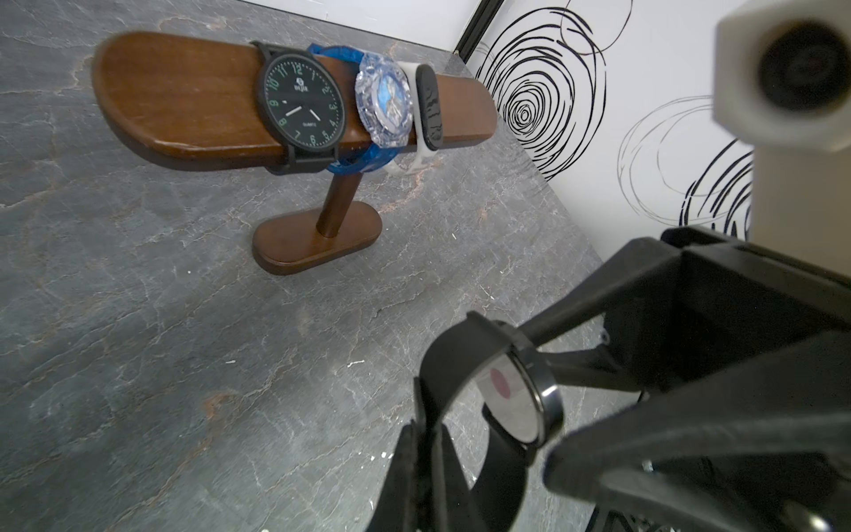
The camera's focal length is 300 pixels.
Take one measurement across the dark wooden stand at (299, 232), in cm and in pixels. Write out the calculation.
Physical span: about 12.0 cm
Edge pixels: (253, 252), (366, 204)
Span in pixels = sqrt((366 - 253)^2 + (252 - 204)^2) = 123 px
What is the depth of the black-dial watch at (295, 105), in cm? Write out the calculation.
Physical span: about 4.0 cm
Edge pixels: (258, 108), (343, 102)
Span in pixels = sqrt((343 - 258)^2 + (108 - 102)^2) = 85 px
Depth = focal length * physical span / span in pixels = 300 * 4.0 / 85 = 14.1 cm
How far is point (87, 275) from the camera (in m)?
0.192
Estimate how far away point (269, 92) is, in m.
0.126
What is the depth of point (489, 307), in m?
0.369
